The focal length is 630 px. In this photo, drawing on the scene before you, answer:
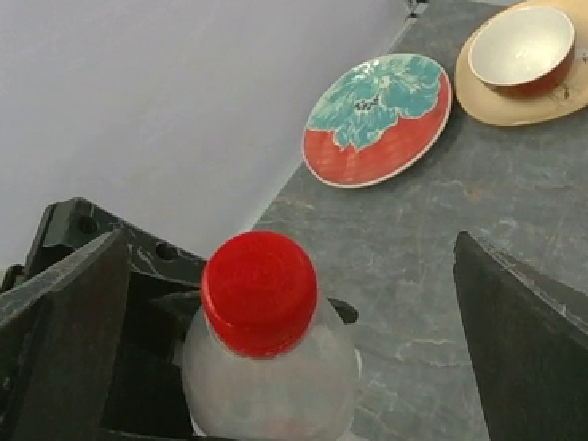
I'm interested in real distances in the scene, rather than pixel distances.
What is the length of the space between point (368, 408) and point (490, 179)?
281mm

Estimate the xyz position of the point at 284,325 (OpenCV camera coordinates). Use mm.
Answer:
(-2, 27, 168)

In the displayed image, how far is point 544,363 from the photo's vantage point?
0.097 m

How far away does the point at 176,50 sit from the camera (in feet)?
2.549

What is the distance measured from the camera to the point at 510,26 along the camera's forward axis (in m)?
0.714

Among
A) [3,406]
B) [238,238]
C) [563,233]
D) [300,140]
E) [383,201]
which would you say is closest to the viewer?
[3,406]

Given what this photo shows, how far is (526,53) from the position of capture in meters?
0.700

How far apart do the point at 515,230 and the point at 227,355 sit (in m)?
0.509

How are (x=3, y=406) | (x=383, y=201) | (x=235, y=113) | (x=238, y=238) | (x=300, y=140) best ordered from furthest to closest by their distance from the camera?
(x=300, y=140) > (x=235, y=113) > (x=383, y=201) > (x=238, y=238) > (x=3, y=406)

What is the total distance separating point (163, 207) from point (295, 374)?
674 mm

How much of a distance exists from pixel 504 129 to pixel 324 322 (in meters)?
0.569

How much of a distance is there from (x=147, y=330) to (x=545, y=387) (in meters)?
0.201

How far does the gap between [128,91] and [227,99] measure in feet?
0.472

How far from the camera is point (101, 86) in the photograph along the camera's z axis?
73.8cm

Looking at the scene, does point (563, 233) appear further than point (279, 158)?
No

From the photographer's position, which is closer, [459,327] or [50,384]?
[50,384]

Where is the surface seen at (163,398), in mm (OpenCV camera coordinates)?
(-54, 73, 266)

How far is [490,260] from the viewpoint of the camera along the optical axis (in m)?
0.124

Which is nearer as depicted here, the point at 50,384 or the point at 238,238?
the point at 50,384

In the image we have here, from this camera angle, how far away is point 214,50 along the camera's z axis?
80.8 cm

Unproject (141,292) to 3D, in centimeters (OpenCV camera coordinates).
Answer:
(-6.1, 2.8, 25.3)

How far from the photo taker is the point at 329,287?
2.457 feet

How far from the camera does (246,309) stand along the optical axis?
16.8 cm
